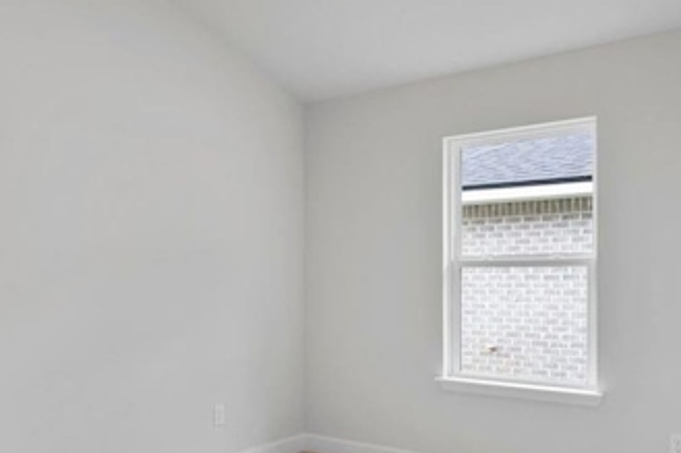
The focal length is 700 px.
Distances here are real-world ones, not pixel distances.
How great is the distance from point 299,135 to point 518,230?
1.63 m

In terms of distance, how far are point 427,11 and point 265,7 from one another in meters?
0.86

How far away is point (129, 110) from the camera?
363 cm

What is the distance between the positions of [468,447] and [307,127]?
233cm

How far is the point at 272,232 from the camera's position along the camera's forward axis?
14.7ft

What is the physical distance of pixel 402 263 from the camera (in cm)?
430

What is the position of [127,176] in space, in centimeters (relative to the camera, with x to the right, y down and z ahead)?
(-109, -25, 358)

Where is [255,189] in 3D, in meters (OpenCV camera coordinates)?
(-0.53, -0.22, 4.38)

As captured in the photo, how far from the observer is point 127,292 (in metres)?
3.52

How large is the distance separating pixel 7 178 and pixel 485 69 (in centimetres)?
258

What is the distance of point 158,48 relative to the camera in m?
3.81

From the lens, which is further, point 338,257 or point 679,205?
point 338,257

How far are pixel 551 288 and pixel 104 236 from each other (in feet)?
7.76

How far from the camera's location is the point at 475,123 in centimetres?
409

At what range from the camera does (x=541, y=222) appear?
3.90 m

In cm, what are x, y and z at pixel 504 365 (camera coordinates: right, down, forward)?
(93, 80, 396)

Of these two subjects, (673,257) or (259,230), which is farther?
(259,230)

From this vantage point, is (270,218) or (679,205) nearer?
(679,205)

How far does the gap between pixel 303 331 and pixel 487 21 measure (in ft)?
7.40

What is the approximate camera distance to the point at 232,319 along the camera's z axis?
4.14 m

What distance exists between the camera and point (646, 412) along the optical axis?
340 cm
